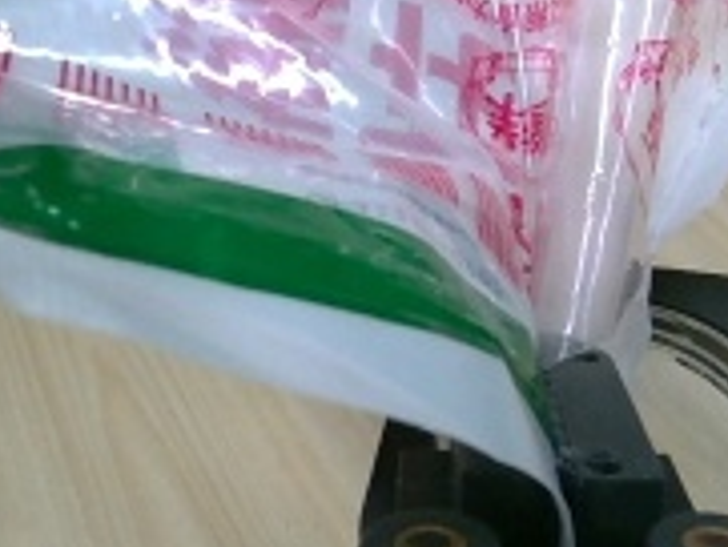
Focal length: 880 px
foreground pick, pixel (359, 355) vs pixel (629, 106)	Pixel (359, 355).
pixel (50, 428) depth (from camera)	24.9cm.
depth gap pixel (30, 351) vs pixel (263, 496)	4.2cm.
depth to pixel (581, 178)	12.9cm.
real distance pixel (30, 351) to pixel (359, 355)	20.8cm.
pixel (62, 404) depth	25.5cm.
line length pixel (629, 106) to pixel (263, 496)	14.3cm.
